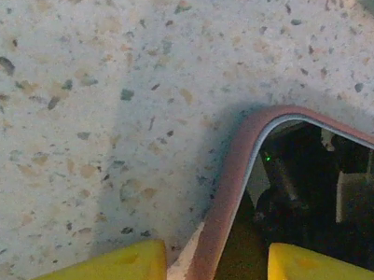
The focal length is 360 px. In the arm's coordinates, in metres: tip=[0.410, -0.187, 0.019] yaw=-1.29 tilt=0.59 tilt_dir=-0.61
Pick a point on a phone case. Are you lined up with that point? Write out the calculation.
Phone case: pixel (230, 186)
Going straight down, the gripper lands at: (216, 262)
Offset right in the image ≈ 0.004 m
Offset up in the image ≈ 0.020 m
Image right, in the arm's axes = (cos(yaw), sin(yaw)) = (cos(-1.29), sin(-1.29)) = (0.277, -0.961)
Image up, in the arm's axes = (-sin(yaw), cos(yaw)) = (0.961, 0.277)
Move = offset right × image right + offset up × image up = 0.004 × (0.277, -0.961) + 0.020 × (0.961, 0.277) = (0.020, 0.002) m
Goal = tip + move = (0.410, -0.187) + (0.020, 0.002) = (0.430, -0.185) m
Length of the move = √(0.020² + 0.002²) = 0.02010 m
Lined up (within 0.02 m)? 0.02010 ≥ 0.02, so no
